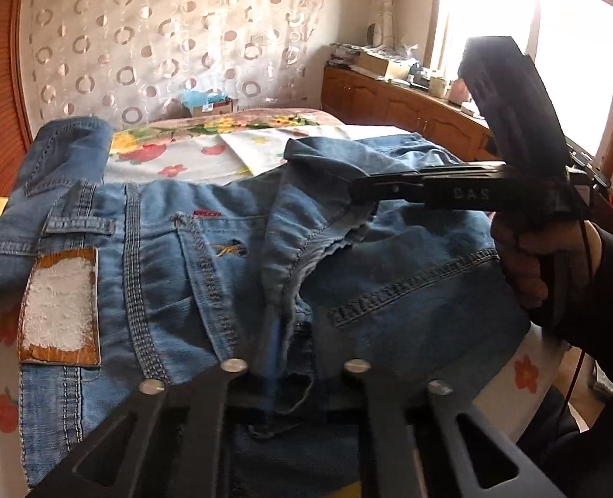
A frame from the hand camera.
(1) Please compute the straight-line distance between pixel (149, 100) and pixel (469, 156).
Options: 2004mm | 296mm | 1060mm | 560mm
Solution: 2004mm
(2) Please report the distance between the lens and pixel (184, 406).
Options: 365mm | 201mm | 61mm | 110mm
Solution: 61mm
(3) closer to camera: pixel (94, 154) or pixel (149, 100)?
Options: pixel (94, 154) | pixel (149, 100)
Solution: pixel (94, 154)
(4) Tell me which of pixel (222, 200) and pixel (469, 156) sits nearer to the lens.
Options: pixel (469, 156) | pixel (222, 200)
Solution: pixel (222, 200)
